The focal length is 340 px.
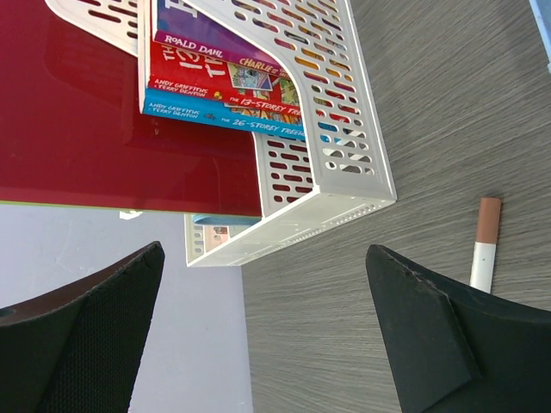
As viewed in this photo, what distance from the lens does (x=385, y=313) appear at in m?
0.129

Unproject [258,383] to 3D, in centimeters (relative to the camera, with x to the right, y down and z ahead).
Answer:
(-2.5, 25.2, 48.3)

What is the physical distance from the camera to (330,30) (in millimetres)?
327

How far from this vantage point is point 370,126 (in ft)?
1.022

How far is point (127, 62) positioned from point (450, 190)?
0.943 ft

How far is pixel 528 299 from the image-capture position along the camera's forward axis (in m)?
0.208

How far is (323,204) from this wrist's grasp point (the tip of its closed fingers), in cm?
13.7

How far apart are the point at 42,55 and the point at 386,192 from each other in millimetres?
295

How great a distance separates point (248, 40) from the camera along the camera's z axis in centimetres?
26.5

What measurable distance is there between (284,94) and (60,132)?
179 millimetres

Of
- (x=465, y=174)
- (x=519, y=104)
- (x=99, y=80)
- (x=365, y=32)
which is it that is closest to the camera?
(x=519, y=104)

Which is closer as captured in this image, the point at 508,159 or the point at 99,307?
the point at 99,307

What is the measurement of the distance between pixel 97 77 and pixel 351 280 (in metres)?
0.293

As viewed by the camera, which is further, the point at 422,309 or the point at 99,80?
the point at 99,80

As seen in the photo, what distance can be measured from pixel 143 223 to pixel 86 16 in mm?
301

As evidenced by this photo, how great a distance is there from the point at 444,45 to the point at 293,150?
0.166 m

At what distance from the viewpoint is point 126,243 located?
0.496 meters

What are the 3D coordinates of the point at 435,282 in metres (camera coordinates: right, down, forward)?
(0.047, 0.022, 0.099)

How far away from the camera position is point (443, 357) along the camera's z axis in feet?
0.286

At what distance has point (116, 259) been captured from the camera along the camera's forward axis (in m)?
0.482

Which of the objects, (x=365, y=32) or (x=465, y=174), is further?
(x=365, y=32)

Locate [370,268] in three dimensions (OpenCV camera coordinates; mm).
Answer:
(41, 26, 147)

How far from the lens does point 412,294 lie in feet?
0.344

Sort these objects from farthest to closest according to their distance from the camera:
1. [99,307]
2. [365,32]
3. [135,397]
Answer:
[135,397]
[365,32]
[99,307]

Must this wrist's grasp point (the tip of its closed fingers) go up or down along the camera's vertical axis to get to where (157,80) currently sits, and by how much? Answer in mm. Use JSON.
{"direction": "up", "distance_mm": 112}

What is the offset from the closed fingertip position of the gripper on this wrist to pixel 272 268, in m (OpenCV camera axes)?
(-0.002, 0.065, 0.319)

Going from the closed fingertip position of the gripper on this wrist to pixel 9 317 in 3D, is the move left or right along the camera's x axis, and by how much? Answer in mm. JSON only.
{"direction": "left", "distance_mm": 52}
